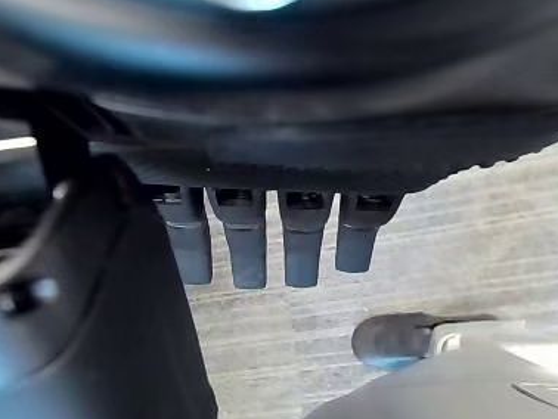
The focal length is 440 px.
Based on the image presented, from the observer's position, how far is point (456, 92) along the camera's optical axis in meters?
0.062

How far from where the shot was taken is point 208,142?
0.064 m

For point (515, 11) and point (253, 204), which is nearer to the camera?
point (515, 11)

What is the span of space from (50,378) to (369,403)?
9.9cm

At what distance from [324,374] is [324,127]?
2.115 feet

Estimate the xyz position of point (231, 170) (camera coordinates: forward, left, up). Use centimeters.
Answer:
(7.5, 0.8, 0.6)

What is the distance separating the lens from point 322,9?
5.0cm

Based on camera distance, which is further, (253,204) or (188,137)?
(253,204)

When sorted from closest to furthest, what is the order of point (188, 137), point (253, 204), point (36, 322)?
point (36, 322) < point (188, 137) < point (253, 204)

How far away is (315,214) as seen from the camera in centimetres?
13.2

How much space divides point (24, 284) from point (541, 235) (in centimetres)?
65.3

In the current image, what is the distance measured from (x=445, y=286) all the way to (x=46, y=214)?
62.5cm

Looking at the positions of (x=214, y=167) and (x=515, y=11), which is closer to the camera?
(x=515, y=11)

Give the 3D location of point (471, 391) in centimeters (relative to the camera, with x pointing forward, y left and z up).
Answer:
(15.3, -6.9, -6.6)

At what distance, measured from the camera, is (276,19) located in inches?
1.95

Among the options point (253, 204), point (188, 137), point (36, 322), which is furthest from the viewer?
point (253, 204)

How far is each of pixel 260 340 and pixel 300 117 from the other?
0.663m

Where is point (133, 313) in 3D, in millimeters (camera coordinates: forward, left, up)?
(53, 17, -12)

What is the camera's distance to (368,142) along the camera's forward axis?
7.0 centimetres

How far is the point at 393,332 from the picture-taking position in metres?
0.591

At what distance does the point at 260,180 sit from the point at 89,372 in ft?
0.147

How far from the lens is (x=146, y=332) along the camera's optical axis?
5.4cm

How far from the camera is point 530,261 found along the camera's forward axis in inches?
22.75
